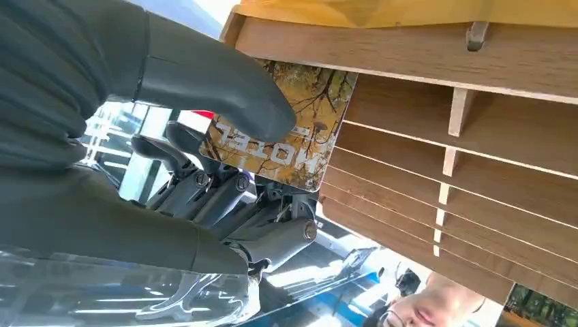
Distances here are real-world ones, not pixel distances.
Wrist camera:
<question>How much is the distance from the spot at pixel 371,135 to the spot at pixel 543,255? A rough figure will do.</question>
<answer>around 103 millimeters</answer>
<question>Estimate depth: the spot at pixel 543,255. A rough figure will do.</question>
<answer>around 145 millimeters</answer>
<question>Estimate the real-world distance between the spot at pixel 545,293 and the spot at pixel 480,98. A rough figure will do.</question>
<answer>around 128 millimeters</answer>
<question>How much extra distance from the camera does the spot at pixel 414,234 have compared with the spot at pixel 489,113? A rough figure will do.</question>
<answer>around 101 millimeters</answer>
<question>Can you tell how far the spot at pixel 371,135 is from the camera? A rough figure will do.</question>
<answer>around 159 millimeters</answer>
